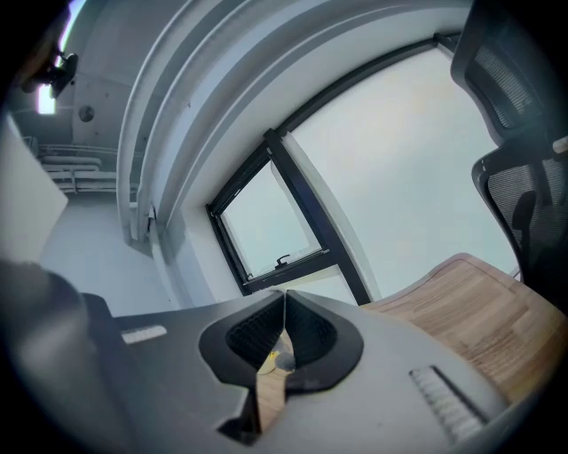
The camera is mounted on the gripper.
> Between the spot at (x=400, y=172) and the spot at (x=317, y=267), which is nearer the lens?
The spot at (x=400, y=172)
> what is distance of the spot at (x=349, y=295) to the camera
71.7 cm
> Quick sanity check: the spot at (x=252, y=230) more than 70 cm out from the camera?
Yes
